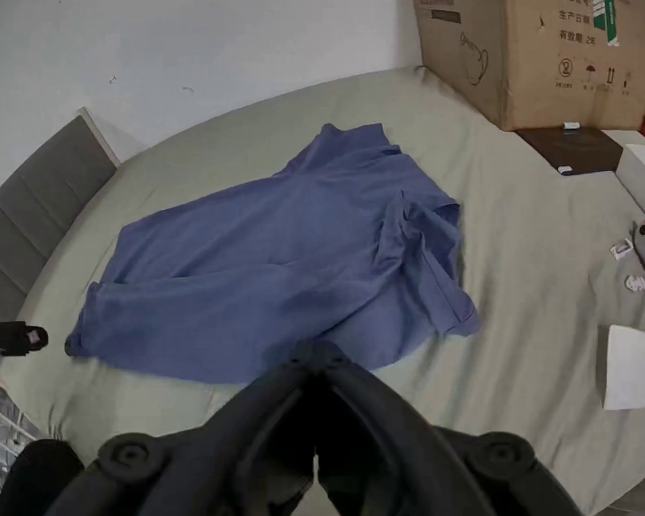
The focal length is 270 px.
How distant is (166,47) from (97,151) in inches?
24.95

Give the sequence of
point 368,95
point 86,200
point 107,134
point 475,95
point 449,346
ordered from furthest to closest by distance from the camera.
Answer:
point 107,134 → point 86,200 → point 368,95 → point 475,95 → point 449,346

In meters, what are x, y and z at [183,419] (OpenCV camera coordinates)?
(-0.150, 0.183, 0.240)

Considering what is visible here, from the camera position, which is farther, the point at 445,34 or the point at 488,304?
the point at 445,34

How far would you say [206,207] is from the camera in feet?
1.603

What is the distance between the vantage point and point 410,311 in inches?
10.15

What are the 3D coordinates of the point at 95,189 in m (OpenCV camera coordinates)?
(-1.058, -0.295, 0.926)

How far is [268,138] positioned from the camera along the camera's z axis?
61.8 centimetres

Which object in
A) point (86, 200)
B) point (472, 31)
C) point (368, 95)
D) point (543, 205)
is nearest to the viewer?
point (543, 205)

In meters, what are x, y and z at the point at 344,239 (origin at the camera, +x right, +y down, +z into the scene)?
(0.029, -0.024, 0.344)

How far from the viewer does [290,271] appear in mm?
324

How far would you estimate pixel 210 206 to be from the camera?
0.484 metres

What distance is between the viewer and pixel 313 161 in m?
0.465

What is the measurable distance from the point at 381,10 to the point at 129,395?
1193 mm

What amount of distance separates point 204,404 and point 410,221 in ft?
1.028

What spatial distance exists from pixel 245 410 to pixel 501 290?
0.899 feet

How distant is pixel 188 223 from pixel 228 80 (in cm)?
73.3

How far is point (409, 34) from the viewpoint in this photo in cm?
70.7

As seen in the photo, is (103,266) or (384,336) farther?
(103,266)

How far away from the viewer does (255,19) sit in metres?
0.666

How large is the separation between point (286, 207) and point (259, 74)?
763mm

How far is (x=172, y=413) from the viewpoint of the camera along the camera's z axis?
0.807ft

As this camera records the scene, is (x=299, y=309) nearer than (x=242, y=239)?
Yes
